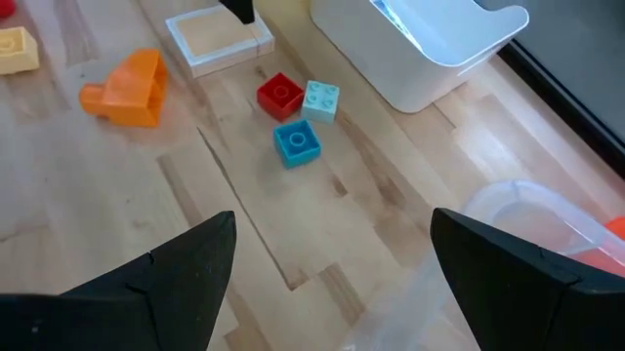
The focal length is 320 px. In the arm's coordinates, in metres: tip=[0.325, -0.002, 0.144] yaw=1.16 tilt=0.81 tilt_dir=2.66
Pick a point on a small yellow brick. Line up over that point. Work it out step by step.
Small yellow brick: pixel (18, 44)
Spot straight below the gripper: (308, 282)
Error right in the image ~ -0.265 m
Error up in the image ~ 0.194 m
Image right, in the arm's axes = (cos(yaw), sin(yaw)) = (cos(1.16), sin(1.16)) = (0.399, 0.917)
Image up, in the arm's axes = (-sin(yaw), cos(yaw)) = (-0.917, 0.399)
Move = error right * image right + error up * image up = -0.265 * (0.399, 0.917) + 0.194 * (-0.917, 0.399) = (-0.284, -0.166) m
Target = tip + move = (0.325, -0.002) + (-0.284, -0.166) = (0.041, -0.168) m
Distance to move = sqrt((-0.284)**2 + (-0.166)**2) = 0.329 m
Lined up before moving (within 0.02 m)? 0.329 >= 0.02, so no
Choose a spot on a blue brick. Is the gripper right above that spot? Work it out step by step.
Blue brick: pixel (298, 144)
Spot straight below the gripper: (308, 282)
Error right in the image ~ -0.012 m
Error up in the image ~ 0.109 m
Image right, in the arm's axes = (cos(yaw), sin(yaw)) = (cos(1.16), sin(1.16)) = (0.399, 0.917)
Image up, in the arm's axes = (-sin(yaw), cos(yaw)) = (-0.917, 0.399)
Move = error right * image right + error up * image up = -0.012 * (0.399, 0.917) + 0.109 * (-0.917, 0.399) = (-0.105, 0.032) m
Target = tip + move = (0.325, -0.002) + (-0.105, 0.032) = (0.220, 0.030) m
Distance to move = sqrt((-0.105)**2 + 0.032**2) = 0.110 m
Lined up (within 0.02 m)? 0.110 >= 0.02, so no
